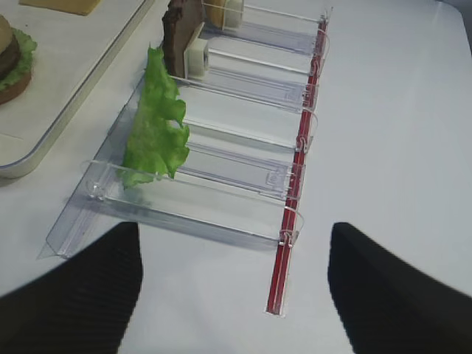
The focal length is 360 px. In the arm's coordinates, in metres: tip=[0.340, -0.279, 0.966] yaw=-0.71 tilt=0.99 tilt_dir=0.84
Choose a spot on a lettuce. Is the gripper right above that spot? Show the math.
Lettuce: pixel (156, 149)
Going straight down, the gripper lands at: (225, 334)
Error right in the image ~ -0.058 m
Error up in the image ~ 0.123 m
Image right, in the arm's axes = (cos(yaw), sin(yaw)) = (cos(-0.71), sin(-0.71)) = (0.758, -0.652)
Image up, in the arm's axes = (-sin(yaw), cos(yaw)) = (0.652, 0.758)
Move = error right * image right + error up * image up = -0.058 * (0.758, -0.652) + 0.123 * (0.652, 0.758) = (0.036, 0.131) m
Target = tip + move = (0.340, -0.279) + (0.036, 0.131) = (0.376, -0.148) m
Length of the move = sqrt(0.036**2 + 0.131**2) = 0.136 m
Lined up (within 0.02 m)? 0.136 >= 0.02, so no
